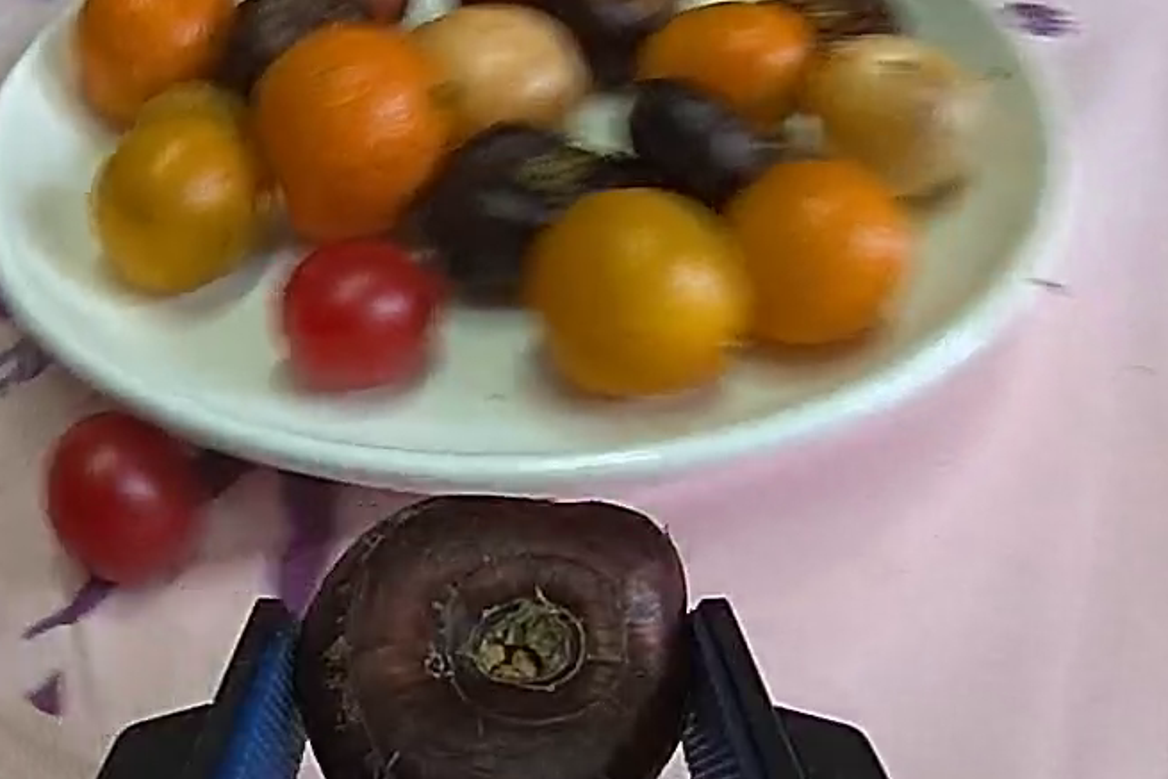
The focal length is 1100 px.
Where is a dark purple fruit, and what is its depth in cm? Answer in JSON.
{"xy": [494, 685], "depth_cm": 10.5}
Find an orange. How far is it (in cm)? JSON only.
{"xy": [346, 114], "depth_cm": 21.9}
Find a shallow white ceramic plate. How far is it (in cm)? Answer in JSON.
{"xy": [514, 419], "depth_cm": 20.7}
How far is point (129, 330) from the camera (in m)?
0.218
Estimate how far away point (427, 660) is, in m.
0.106
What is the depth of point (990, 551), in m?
0.188
